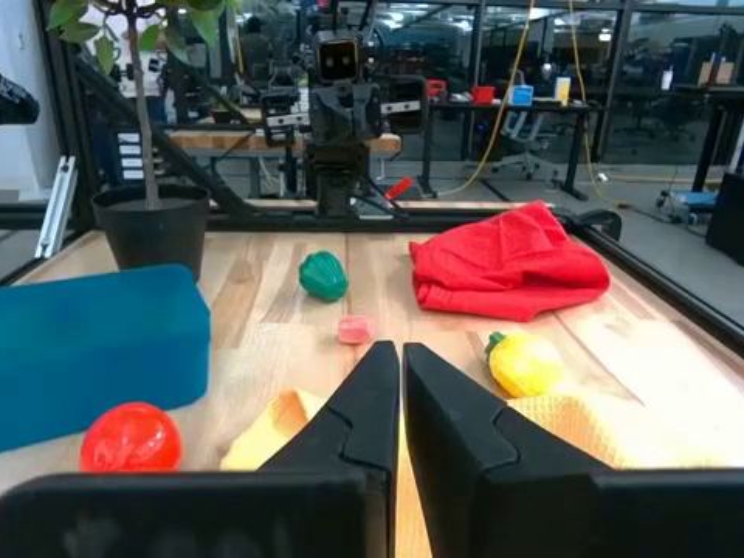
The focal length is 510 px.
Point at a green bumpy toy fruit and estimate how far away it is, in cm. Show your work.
Position in the image: (323, 273)
Edges: (312, 256), (334, 301)
Size in pixels = √((334 − 312)² + (301 − 256)²) = 50 px
Real size ≈ 5.1 cm
Depth = focal length × real size ÷ size in pixels = 510 × 5.1 ÷ 50 = 52.0 cm
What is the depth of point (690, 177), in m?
4.740
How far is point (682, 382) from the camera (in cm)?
40.9
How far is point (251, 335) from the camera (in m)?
0.465
